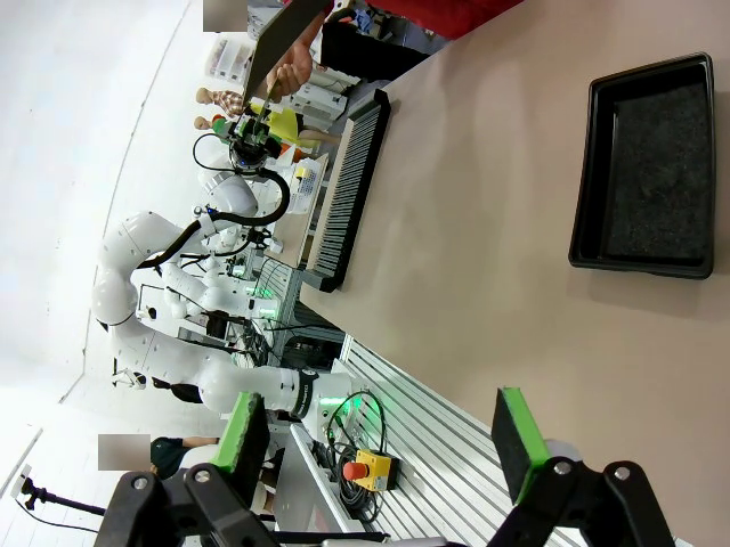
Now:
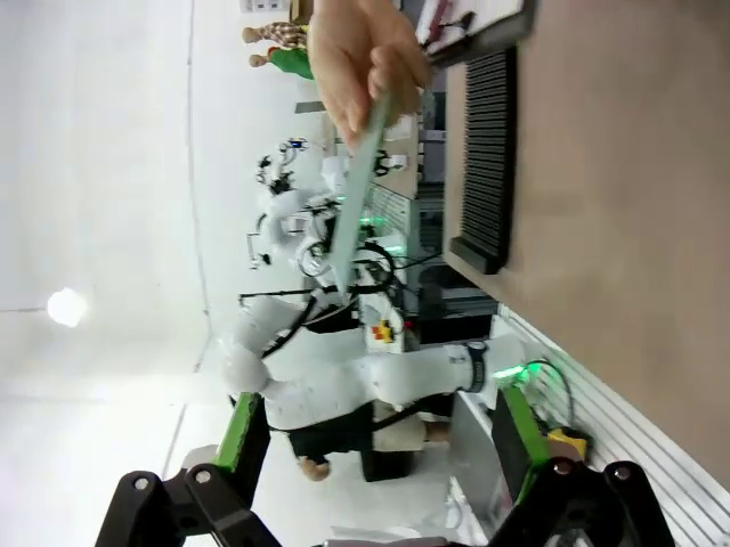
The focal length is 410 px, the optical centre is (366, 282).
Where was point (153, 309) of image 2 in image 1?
[36, 330]
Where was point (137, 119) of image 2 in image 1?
[79, 140]
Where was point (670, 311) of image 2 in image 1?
[443, 285]
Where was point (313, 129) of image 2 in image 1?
hidden
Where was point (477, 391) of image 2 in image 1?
[301, 416]
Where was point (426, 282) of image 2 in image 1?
[292, 352]
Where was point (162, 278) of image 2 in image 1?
[53, 303]
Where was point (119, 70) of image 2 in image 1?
[81, 86]
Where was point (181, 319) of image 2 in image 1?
[60, 350]
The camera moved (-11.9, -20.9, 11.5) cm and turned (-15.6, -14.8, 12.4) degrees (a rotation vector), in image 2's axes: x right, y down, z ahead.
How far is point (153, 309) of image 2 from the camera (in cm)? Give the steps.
Match in image 1: (36, 330)
Lens distortion: too large to triangulate
Estimated depth: about 518.0 cm
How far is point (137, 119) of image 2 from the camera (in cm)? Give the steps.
Match in image 1: (79, 140)
Lens distortion: too large to triangulate
Estimated depth: about 419.8 cm
